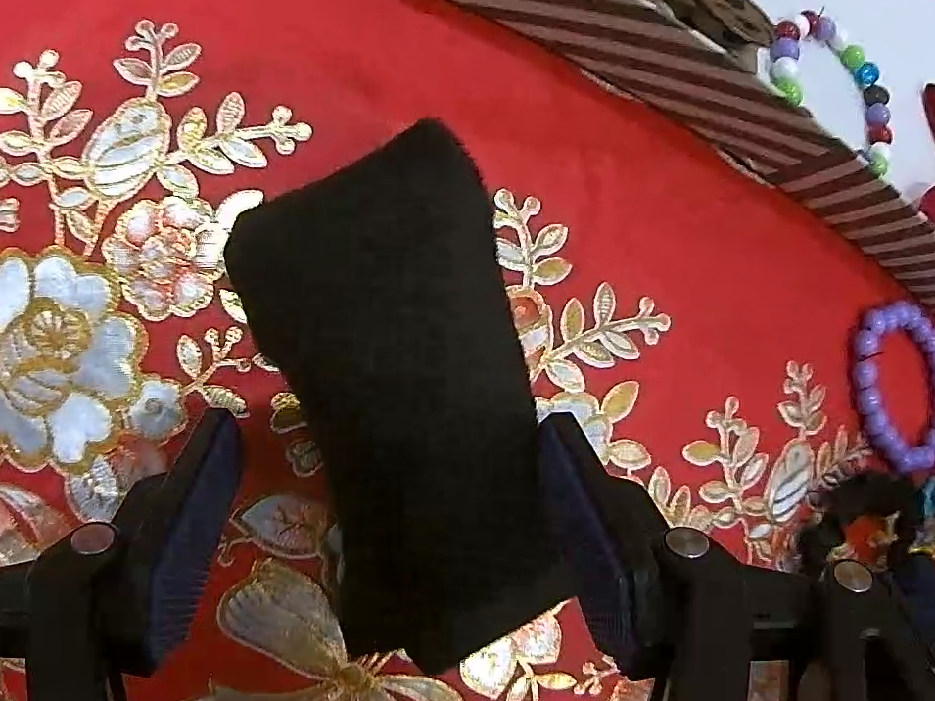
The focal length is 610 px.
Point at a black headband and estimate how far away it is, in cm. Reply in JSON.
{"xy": [394, 395], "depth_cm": 10.7}
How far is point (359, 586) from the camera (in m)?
0.113
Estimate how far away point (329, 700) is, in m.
0.121
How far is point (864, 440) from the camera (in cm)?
15.3
